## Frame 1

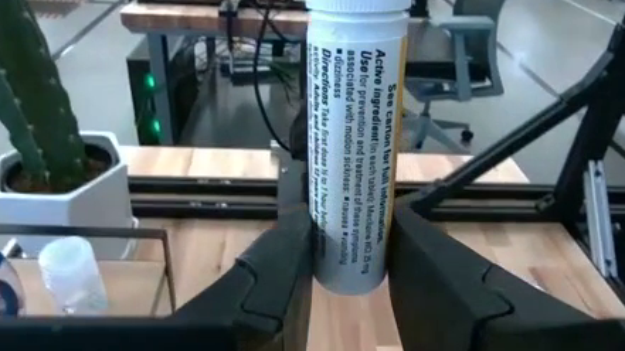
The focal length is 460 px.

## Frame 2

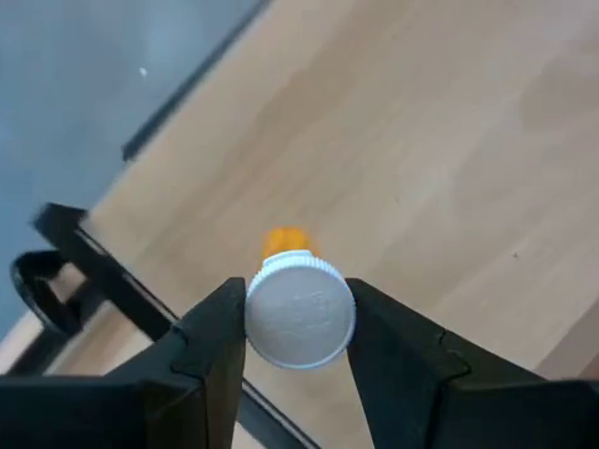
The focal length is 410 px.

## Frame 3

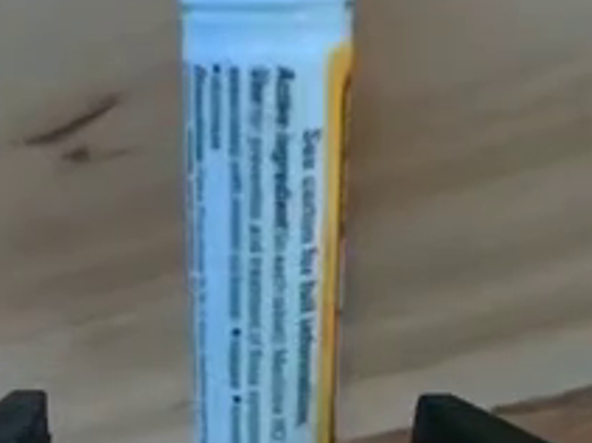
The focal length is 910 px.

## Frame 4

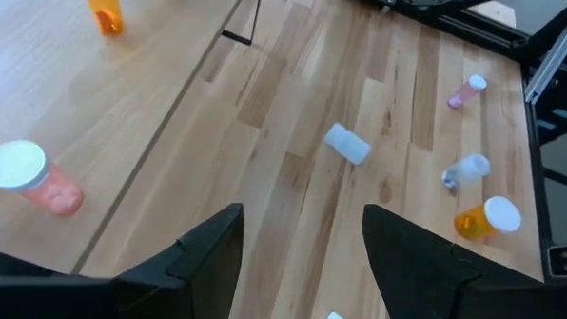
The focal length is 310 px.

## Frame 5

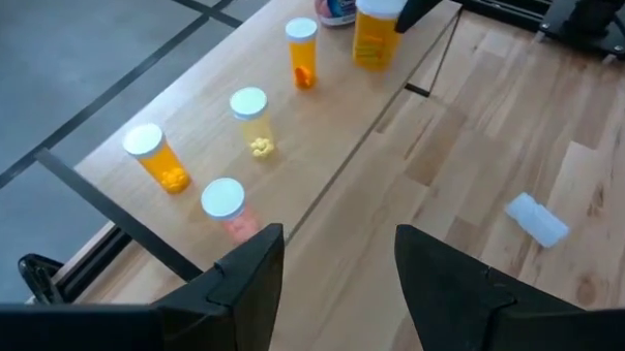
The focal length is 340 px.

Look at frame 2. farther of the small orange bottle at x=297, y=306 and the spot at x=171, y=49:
The spot at x=171, y=49
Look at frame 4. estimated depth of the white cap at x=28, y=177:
153 millimeters
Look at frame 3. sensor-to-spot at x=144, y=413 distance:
127 millimeters
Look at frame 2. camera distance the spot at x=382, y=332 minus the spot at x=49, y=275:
-226 millimeters
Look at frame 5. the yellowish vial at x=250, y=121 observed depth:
247 millimeters
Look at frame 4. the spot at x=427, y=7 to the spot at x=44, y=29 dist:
624 millimeters
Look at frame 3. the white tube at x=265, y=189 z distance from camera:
98 millimeters
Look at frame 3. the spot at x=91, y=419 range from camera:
127 millimeters
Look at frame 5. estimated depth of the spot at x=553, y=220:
368 millimeters
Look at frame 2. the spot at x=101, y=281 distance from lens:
148 millimeters
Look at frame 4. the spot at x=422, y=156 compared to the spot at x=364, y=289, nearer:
The spot at x=364, y=289
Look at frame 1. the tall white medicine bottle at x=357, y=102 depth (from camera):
85 millimeters
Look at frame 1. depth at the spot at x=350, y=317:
528 millimeters
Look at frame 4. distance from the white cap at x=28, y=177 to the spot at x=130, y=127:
93 millimeters
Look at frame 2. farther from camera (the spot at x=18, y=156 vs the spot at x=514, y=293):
The spot at x=18, y=156
